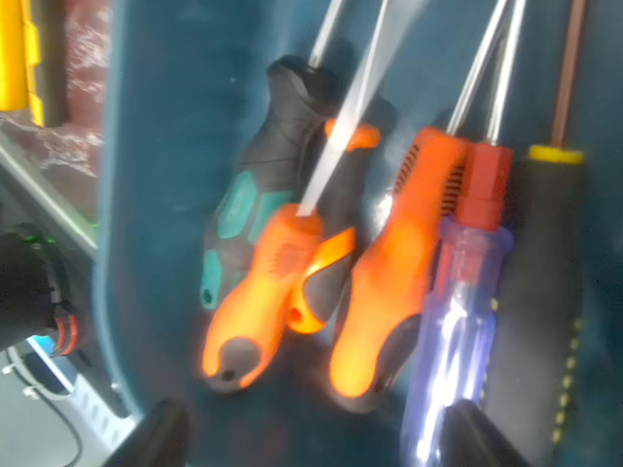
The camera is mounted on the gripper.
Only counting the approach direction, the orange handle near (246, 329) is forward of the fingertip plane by 5 centimeters.
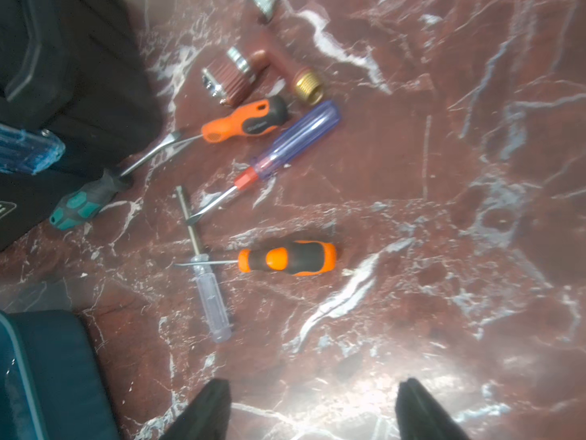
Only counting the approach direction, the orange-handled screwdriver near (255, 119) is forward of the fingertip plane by 18 centimeters.
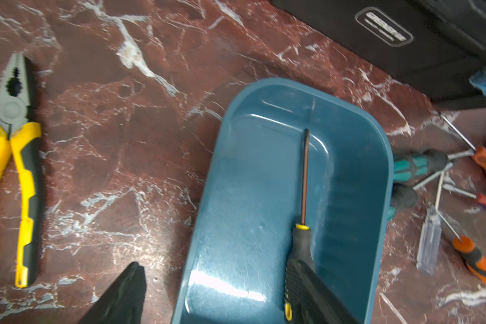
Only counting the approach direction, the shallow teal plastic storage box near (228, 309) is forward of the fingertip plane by 7 centimeters.
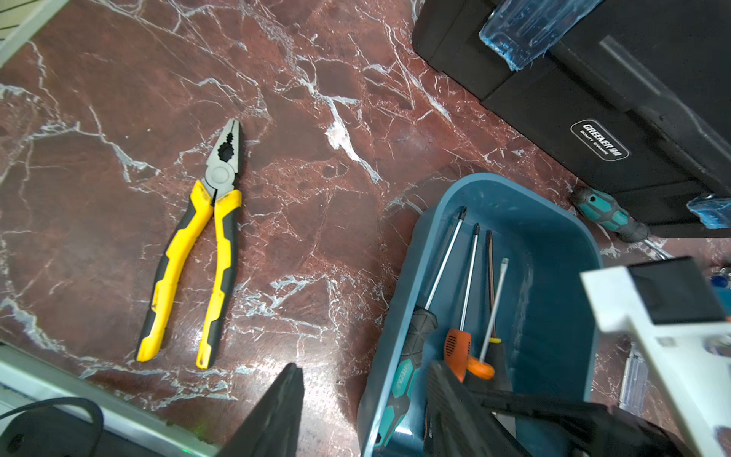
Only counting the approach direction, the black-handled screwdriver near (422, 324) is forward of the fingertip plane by 9 centimeters.
